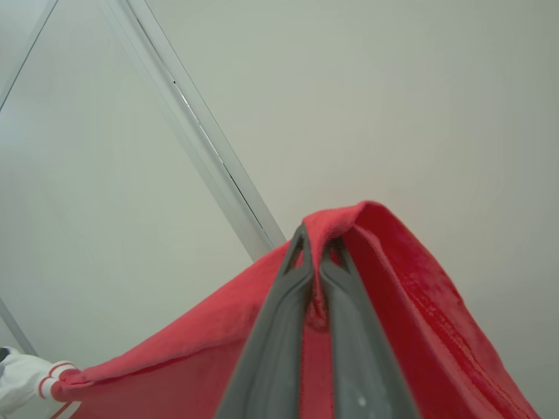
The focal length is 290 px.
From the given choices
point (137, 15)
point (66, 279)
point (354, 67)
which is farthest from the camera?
point (66, 279)

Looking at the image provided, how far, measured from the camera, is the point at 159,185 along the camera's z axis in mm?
558

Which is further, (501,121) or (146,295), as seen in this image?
(146,295)

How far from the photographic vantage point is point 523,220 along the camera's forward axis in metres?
0.308

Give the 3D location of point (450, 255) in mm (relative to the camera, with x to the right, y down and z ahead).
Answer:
(226, 61, 356)

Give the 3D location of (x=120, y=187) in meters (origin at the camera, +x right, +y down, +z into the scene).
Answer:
(-0.317, -0.044, 0.604)

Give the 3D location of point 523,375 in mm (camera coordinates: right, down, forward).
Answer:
(329, 225, 345)

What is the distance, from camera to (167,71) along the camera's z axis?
490 mm

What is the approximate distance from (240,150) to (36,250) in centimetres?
71.0

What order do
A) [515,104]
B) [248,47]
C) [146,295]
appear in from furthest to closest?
1. [146,295]
2. [248,47]
3. [515,104]

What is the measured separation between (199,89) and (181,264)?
0.328 meters

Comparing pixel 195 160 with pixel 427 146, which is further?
pixel 195 160

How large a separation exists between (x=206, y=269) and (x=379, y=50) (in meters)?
0.461

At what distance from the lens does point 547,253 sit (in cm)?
30.4

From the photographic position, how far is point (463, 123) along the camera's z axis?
1.037ft

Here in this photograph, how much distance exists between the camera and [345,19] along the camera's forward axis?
1.154 ft

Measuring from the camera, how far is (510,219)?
315 millimetres

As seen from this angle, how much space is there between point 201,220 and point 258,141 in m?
0.187

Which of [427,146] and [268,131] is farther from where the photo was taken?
[268,131]

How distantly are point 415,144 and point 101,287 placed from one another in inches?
29.80

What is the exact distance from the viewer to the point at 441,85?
0.320 metres

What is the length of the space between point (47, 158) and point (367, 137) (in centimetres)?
71.5

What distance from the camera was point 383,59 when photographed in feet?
1.123
